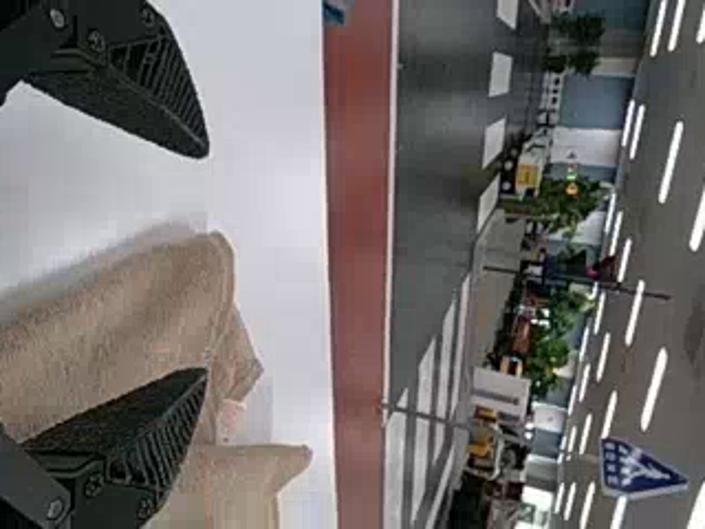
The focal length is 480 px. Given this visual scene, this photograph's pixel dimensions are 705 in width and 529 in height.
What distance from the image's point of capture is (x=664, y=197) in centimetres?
722.0

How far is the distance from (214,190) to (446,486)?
8014mm

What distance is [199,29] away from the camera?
29.3cm

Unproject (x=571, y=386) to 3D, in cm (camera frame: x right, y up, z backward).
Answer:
(602.1, -336.1, -1263.5)

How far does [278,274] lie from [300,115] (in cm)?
13.4

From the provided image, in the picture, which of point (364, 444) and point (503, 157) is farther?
point (503, 157)

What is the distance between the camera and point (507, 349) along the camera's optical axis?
34.576 feet

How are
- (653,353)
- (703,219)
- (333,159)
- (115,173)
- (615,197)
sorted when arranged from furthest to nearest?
(615,197) → (653,353) → (703,219) → (333,159) → (115,173)

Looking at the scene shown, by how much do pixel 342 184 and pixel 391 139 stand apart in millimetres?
734

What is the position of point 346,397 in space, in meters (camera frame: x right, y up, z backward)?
(-0.027, -0.808, -2.906)

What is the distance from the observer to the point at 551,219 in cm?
826.6

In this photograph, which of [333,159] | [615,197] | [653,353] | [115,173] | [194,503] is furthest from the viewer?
[615,197]

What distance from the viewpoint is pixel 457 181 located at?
5.01m

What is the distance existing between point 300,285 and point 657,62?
39.472 feet

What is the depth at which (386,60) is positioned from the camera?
268.0 centimetres

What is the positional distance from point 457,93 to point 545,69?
10304 millimetres

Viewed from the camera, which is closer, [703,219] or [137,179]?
[137,179]

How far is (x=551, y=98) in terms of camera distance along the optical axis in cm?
1315.7

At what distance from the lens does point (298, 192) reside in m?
0.42

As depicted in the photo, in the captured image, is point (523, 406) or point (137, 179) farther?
point (523, 406)

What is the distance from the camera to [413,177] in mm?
3504

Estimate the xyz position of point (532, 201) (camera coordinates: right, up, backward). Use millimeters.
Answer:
(3226, 1128, -8324)

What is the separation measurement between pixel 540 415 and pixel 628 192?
20.752 feet
